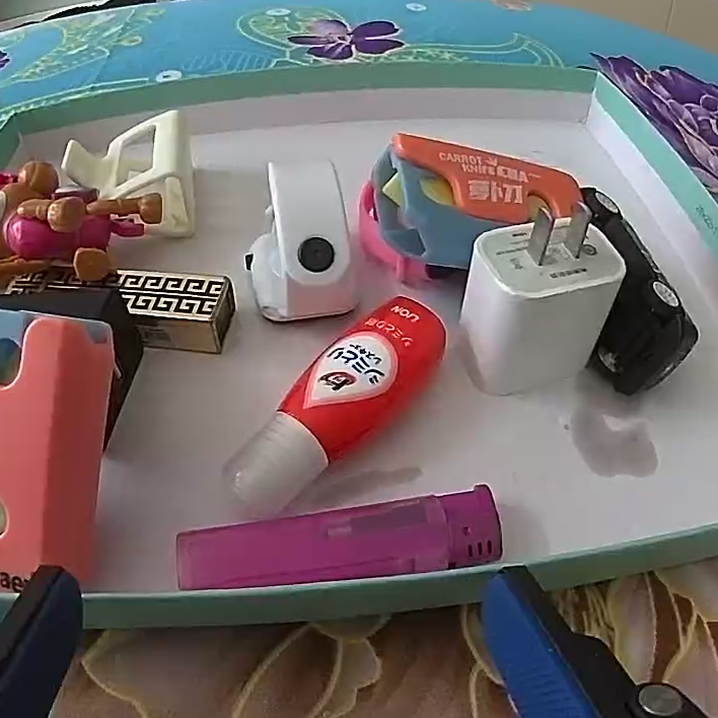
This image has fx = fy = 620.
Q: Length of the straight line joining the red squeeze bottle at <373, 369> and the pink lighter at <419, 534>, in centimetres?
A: 4.5 cm
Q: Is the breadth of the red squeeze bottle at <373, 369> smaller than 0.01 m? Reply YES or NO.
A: NO
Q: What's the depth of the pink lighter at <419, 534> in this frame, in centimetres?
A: 14.5 cm
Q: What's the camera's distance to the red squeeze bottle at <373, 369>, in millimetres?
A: 162 mm
